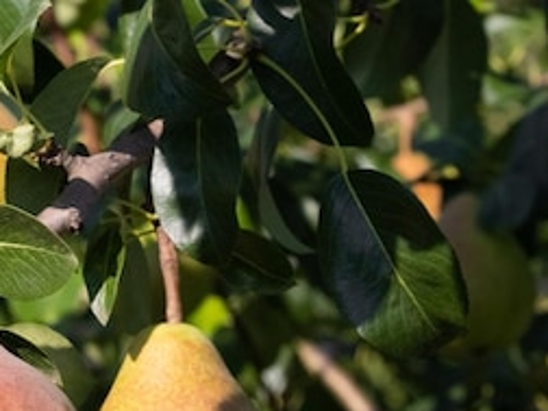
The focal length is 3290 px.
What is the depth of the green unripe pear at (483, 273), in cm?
174.3
